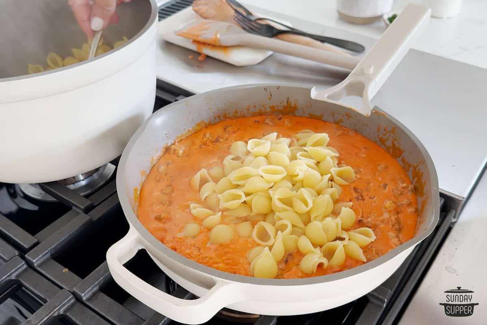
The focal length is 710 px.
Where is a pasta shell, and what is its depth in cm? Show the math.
Pixel: (256, 185)
Endpoints: (242, 187), (272, 183)
Span in the image = sqrt((272 - 242)^2 + (187 - 183)^2) = 30 px
Actual span: about 2.8 cm
Distance = focal length * actual span / span in the image = 710 * 2.8 / 30 = 66.3 cm
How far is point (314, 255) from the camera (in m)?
0.585
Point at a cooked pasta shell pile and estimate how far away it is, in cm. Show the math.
Pixel: (280, 203)
Endpoints: (189, 183), (372, 231)
Span in the image = sqrt((372 - 189)^2 + (231 - 183)^2) = 189 px
Actual span: about 17.0 cm
Distance = focal length * actual span / span in the image = 710 * 17.0 / 189 = 63.9 cm
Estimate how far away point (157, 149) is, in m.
0.703
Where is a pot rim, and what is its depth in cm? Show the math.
Pixel: (260, 280)
Endpoints: (119, 198), (435, 224)
Span in the image = sqrt((435 - 119)^2 + (224 - 198)^2) = 317 px
Actual span: about 24.1 cm
Distance = focal length * actual span / span in the image = 710 * 24.1 / 317 = 54.0 cm
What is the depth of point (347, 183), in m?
0.664
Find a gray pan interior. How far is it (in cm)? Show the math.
Pixel: (265, 104)
Endpoints: (126, 146), (436, 172)
Span in the image = sqrt((436 - 126)^2 + (172 - 146)^2) = 311 px
Actual span: about 30.5 cm
Distance = focal length * actual span / span in the image = 710 * 30.5 / 311 = 69.6 cm
